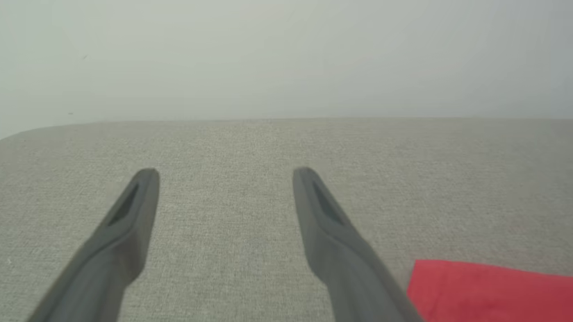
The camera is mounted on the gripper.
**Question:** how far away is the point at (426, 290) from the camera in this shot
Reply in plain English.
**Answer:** Seen from the camera, the point at (426, 290) lies at a depth of 21.1 cm.

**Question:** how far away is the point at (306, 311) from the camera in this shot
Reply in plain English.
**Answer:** Seen from the camera, the point at (306, 311) lies at a depth of 20.7 cm.

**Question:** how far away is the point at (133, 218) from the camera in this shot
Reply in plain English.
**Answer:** Seen from the camera, the point at (133, 218) lies at a depth of 7.7 cm.

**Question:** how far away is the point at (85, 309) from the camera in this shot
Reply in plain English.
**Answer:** Seen from the camera, the point at (85, 309) lies at a depth of 5.8 cm.

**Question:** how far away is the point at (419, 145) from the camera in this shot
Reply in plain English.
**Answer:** Seen from the camera, the point at (419, 145) lies at a depth of 37.9 cm.

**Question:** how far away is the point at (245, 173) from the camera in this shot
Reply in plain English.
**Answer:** Seen from the camera, the point at (245, 173) lies at a depth of 32.3 cm.

